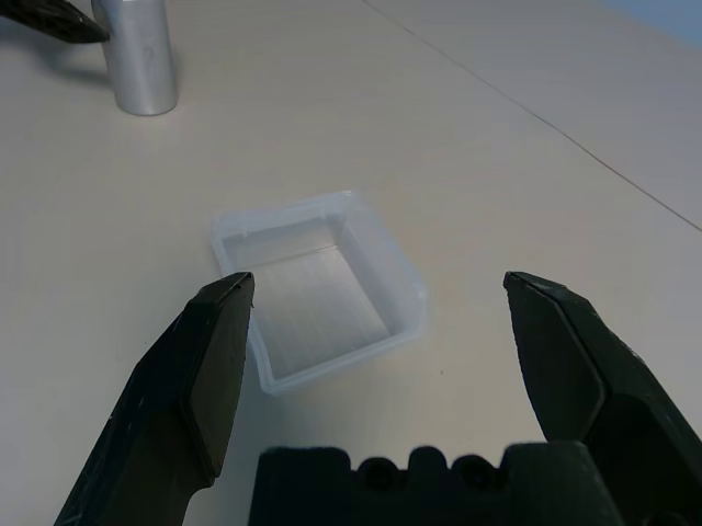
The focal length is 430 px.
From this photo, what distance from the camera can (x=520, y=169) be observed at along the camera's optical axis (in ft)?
1.408

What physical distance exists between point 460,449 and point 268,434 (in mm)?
103

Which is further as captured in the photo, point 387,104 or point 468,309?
point 387,104

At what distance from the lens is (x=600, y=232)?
0.380 metres

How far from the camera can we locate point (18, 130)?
1.148 feet

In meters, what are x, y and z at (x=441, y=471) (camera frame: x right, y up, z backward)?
(0.014, -0.029, -0.061)

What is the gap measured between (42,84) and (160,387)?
1.475 ft

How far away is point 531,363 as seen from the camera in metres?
0.110

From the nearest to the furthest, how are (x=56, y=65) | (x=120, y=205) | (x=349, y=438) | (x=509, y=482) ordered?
(x=509, y=482)
(x=349, y=438)
(x=120, y=205)
(x=56, y=65)

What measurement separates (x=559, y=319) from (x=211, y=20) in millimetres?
614

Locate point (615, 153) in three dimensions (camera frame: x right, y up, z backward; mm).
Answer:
(307, 125, -485)

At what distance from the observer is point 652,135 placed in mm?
535

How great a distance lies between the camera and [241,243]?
0.964 feet

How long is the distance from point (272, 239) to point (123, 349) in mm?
115

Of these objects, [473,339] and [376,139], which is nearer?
[473,339]

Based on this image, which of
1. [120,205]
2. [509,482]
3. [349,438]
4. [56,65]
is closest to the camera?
[509,482]

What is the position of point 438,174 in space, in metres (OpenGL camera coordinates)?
(0.086, 0.083, -0.400)

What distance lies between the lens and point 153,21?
343 mm

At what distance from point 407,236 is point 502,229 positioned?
88 mm

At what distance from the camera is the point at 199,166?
1.165 feet

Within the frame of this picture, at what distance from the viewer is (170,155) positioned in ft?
1.180

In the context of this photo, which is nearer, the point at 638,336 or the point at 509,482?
the point at 509,482
